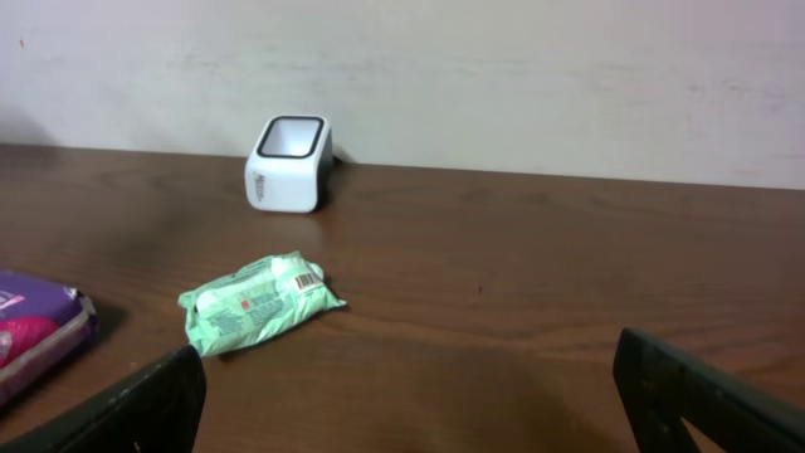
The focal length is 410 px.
Operator: If I tell someone standing where the camera is to look left of the white scanner to find the purple packet located at <48, 320>, is that correct advice? Return JSON.
Robot: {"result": "yes"}
Operator: If someone slid the white scanner farther out on the gripper's same side, would it move left or right as seen by the camera? Return JSON.
Robot: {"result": "left"}
Operator: Quick one, camera's view: which side of the purple packet located at <48, 320> is farther from the gripper, left or right? Return JSON.
Robot: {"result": "left"}
Operator: If the items were listed from top to bottom as they appear in the image, would the purple packet located at <48, 320> come after the white scanner? Return JSON.
Robot: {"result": "yes"}
